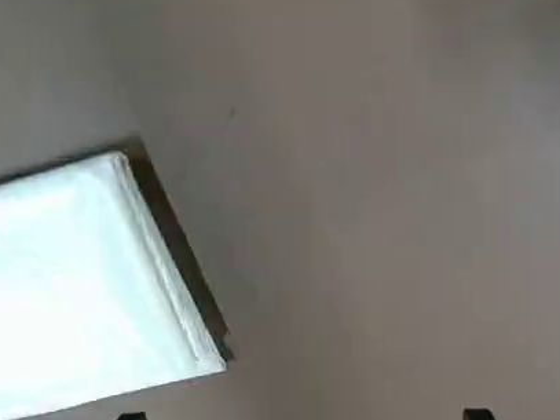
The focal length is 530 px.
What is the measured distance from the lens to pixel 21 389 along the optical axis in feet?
1.899

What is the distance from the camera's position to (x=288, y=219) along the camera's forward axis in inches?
18.50

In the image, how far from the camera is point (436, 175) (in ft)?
1.433

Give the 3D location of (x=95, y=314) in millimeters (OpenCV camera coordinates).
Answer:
(-176, 101, 531)

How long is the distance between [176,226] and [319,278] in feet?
0.449

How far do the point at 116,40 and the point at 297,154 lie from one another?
16.3cm

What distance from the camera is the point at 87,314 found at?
53.2 centimetres

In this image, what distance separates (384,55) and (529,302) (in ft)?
0.869

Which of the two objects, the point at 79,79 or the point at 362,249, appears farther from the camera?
the point at 362,249

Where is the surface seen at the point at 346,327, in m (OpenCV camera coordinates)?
(0.064, 0.113, 0.508)

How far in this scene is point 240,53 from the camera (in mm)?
417

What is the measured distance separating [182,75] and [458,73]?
0.215m

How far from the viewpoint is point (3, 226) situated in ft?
1.648

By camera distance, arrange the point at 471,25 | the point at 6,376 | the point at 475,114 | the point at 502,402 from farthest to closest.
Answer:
the point at 6,376 > the point at 502,402 > the point at 475,114 > the point at 471,25

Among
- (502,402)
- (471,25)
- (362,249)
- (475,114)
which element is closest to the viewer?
(471,25)

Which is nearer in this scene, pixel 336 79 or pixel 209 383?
pixel 336 79

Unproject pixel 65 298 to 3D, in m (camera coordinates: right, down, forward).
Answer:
(-0.202, 0.084, 0.528)

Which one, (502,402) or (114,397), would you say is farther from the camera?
(114,397)

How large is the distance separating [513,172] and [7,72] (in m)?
0.415

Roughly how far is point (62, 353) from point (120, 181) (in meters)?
0.212

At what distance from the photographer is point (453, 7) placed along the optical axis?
38.5 centimetres

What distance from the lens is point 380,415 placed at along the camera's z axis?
21.46 inches

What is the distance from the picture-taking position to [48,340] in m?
0.551
